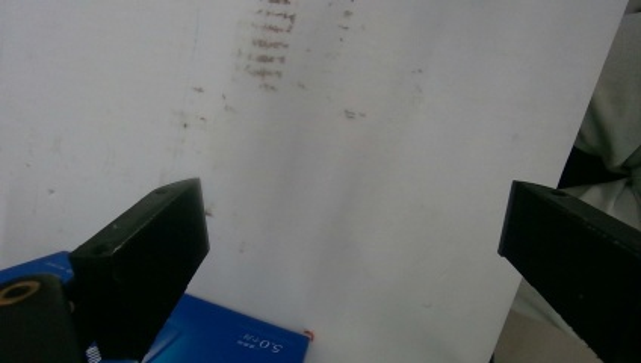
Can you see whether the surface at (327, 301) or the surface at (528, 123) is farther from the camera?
The surface at (327, 301).
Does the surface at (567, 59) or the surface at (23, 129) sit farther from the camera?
The surface at (23, 129).
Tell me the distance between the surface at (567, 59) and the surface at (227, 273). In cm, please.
30.8 centimetres.
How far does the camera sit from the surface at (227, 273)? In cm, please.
28.3 centimetres.
